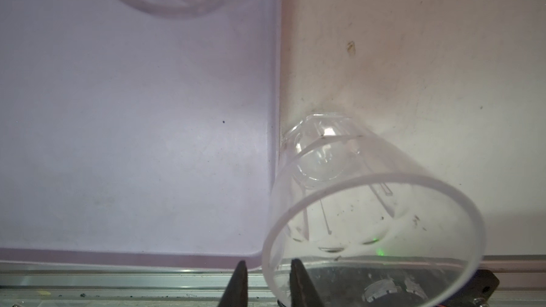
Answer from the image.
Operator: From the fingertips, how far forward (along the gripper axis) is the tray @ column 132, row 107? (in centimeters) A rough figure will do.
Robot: Roughly 9 centimeters ahead of the tips.
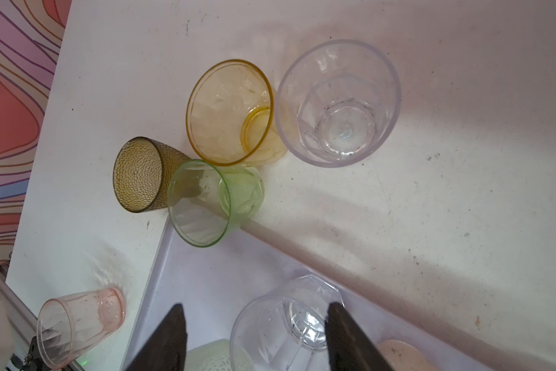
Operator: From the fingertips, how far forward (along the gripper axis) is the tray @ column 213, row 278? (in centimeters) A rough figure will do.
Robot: Roughly 16 centimeters ahead of the tips.
